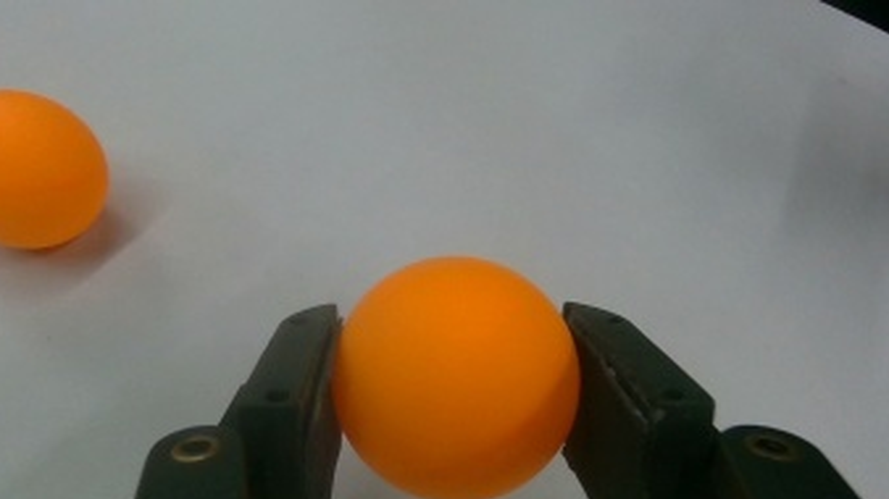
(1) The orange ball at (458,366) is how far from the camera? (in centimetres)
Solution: 6.8 cm or so.
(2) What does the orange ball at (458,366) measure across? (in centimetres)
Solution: It's about 3.3 cm across.
